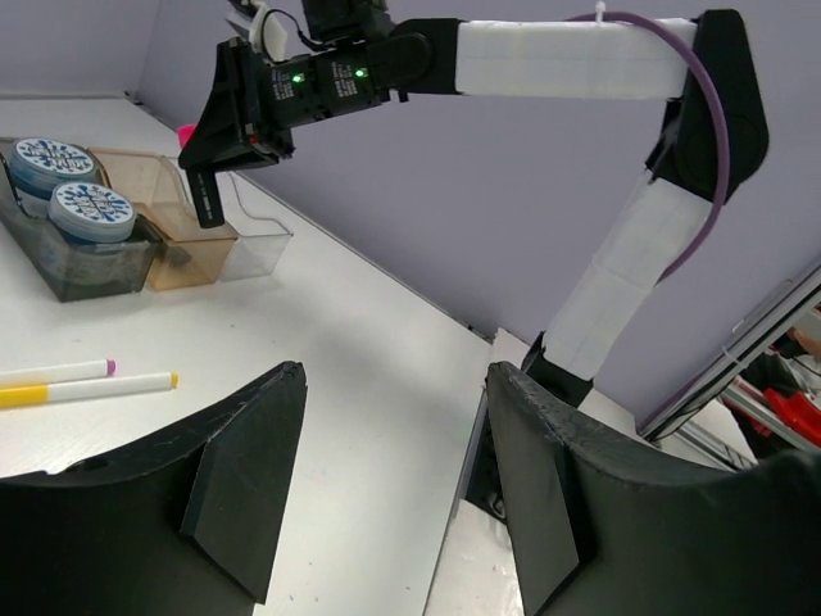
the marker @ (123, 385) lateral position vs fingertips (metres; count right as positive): -0.220
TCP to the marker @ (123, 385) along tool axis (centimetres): 12.1
